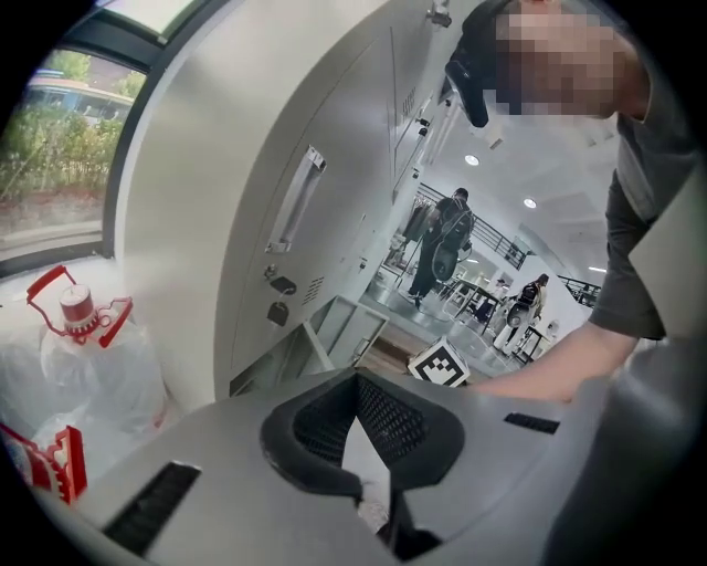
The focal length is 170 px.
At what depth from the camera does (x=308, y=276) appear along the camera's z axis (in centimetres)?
29.0

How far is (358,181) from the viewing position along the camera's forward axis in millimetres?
259

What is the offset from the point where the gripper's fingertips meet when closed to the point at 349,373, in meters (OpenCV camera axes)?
(-0.008, 0.002, -0.013)

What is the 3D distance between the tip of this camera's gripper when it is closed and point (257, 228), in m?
0.132

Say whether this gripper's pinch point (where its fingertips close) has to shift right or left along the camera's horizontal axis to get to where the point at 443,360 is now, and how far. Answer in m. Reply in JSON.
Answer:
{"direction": "right", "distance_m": 0.122}

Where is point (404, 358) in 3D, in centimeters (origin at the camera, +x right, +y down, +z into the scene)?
(40.4, 54.6, 113.4)

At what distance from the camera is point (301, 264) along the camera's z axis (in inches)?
9.28

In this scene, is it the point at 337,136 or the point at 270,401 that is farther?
the point at 337,136

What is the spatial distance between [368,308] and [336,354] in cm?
30.1

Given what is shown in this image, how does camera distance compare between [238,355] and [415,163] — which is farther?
[415,163]

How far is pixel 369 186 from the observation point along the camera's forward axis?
0.323 meters

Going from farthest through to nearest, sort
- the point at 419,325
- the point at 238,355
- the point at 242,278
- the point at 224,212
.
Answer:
the point at 419,325, the point at 238,355, the point at 242,278, the point at 224,212

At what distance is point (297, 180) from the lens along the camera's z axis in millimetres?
136

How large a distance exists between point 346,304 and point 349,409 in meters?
0.638

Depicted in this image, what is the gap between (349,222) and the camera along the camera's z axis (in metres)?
0.337

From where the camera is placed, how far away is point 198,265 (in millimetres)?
111

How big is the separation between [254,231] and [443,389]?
167 millimetres

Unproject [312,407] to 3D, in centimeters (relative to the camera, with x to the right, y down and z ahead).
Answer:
(-1.7, 5.4, 6.3)

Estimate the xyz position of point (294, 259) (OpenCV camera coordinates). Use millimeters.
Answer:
(-72, -33, 210)

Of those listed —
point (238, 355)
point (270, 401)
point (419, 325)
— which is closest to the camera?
point (270, 401)

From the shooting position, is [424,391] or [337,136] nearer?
[424,391]

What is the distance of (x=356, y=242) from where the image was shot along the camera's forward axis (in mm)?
505

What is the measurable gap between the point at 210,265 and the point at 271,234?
60 mm

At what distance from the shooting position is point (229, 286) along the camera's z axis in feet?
0.413

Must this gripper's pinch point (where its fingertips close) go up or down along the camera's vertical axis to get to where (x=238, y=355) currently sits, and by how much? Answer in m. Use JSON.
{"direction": "down", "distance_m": 0.038}

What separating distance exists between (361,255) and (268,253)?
0.636m

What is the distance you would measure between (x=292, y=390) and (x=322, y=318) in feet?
2.286
